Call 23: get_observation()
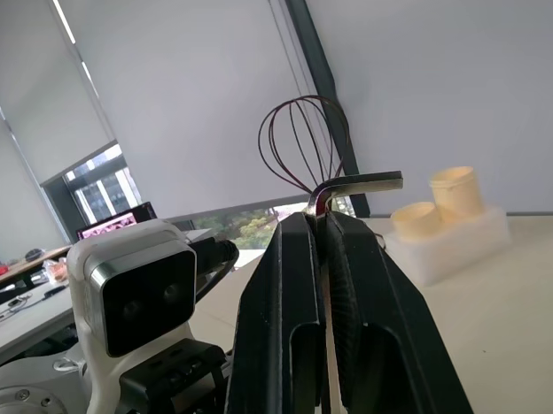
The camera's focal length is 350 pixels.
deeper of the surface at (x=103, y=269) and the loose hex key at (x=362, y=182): The surface at (x=103, y=269).
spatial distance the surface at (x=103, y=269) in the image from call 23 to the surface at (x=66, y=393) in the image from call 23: 91 millimeters.
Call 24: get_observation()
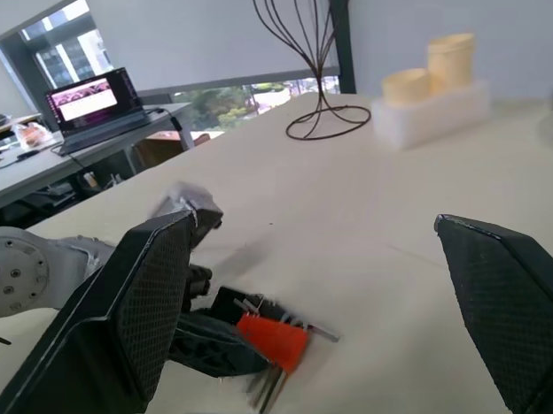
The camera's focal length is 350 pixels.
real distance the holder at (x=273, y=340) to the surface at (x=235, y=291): 66 millimeters.
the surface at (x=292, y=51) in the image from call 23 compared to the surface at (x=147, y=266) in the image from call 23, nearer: The surface at (x=147, y=266) in the image from call 23.
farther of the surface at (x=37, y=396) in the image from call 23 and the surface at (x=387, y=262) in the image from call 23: The surface at (x=37, y=396) in the image from call 23.
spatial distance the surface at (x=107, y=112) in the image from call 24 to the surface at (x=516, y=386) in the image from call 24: 1443 millimeters.
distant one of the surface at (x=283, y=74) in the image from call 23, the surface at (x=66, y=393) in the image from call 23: The surface at (x=283, y=74) in the image from call 23.
